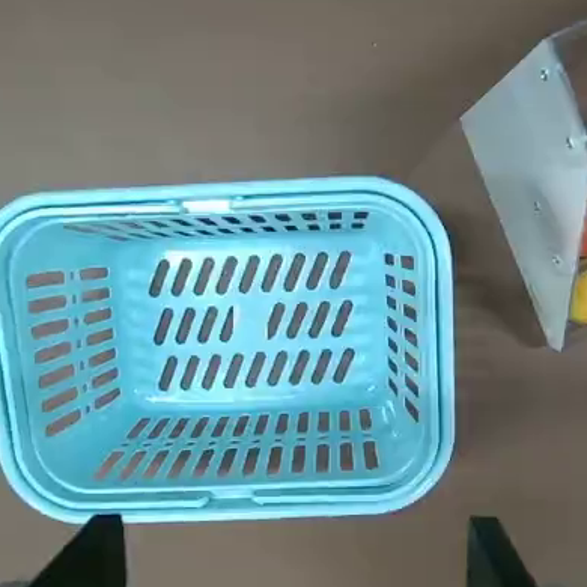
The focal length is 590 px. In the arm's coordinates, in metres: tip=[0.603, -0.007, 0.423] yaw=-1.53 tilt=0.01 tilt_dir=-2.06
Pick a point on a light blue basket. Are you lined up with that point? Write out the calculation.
Light blue basket: at (209, 351)
Spot straight below the gripper: (325, 331)
Offset right in the picture: about -0.114 m
Offset up in the picture: about -0.019 m
Picture right, in the arm's axes = (cos(yaw), sin(yaw)) = (cos(-1.53), sin(-1.53)) = (0.041, -0.999)
Picture up, in the arm's axes = (-sin(yaw), cos(yaw)) = (0.999, 0.041)
Move = offset right * picture right + offset up * picture up = -0.114 * (0.041, -0.999) + (-0.019) * (0.999, 0.041) = (-0.024, 0.113) m
Target = tip + move = (0.603, -0.007) + (-0.024, 0.113) = (0.579, 0.106) m
Length of the move = sqrt((-0.024)^2 + 0.113^2) = 0.116 m
Lined up (within 0.02 m)? 0.116 >= 0.02, so no
